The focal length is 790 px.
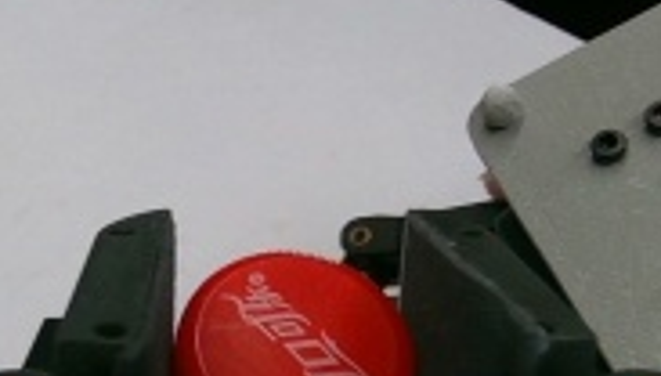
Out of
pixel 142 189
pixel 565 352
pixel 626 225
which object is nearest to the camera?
pixel 565 352

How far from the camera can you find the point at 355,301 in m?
0.11

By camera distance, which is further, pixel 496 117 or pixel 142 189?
pixel 142 189

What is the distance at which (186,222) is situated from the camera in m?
0.36

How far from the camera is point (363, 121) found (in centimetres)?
43.3

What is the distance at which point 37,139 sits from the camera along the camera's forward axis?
0.38 meters

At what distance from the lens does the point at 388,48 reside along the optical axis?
481 mm

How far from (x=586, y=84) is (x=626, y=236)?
22 mm

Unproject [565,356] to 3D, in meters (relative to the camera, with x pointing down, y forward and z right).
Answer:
(0.016, 0.078, 0.022)

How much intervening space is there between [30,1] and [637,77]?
0.42 m

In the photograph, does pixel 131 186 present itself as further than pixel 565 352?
Yes

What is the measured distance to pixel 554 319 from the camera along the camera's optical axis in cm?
8.1

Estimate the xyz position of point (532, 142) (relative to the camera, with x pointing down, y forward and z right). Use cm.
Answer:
(-0.6, 11.1, 2.7)

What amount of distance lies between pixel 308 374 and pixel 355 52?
381mm

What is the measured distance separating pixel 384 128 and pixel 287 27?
0.10m

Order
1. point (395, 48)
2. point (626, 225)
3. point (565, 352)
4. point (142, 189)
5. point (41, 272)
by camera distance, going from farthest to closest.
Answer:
point (395, 48), point (142, 189), point (41, 272), point (626, 225), point (565, 352)

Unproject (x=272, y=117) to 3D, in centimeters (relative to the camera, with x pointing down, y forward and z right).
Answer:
(-3.7, 42.3, -3.2)

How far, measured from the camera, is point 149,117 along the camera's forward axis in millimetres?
406

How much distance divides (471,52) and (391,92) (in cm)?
6.7

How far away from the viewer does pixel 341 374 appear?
0.348 ft

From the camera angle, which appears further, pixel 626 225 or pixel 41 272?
pixel 41 272

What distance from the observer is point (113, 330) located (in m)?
0.08
